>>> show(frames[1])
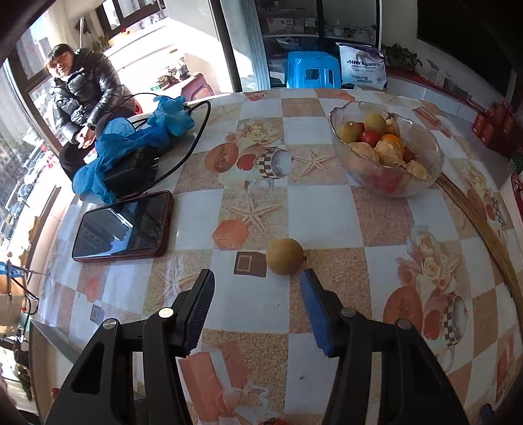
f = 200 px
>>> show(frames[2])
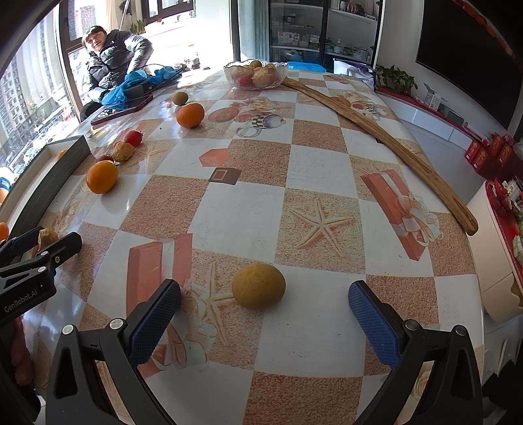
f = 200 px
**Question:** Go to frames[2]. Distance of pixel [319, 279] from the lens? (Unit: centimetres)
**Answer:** 11.6

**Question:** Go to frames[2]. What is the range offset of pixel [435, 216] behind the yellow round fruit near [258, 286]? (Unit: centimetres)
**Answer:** 4.5

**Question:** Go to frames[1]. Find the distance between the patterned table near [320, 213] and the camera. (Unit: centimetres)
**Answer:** 16.8

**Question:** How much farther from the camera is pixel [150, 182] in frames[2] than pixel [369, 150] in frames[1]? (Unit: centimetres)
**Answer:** 2.5

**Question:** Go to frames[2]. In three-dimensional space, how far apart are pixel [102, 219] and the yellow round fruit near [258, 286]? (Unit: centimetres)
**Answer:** 15.4

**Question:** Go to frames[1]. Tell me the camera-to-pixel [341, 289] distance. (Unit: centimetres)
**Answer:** 13.3

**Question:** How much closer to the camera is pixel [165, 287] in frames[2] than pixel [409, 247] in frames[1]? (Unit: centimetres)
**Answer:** 4.5

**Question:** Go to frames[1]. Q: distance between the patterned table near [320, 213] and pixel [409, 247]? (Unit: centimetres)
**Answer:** 8.8

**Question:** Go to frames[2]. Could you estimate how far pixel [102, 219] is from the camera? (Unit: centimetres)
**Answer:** 14.1

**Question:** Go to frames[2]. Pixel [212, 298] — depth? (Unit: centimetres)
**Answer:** 10.8

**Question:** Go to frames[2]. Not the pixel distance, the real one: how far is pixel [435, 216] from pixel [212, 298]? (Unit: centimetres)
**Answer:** 20.2

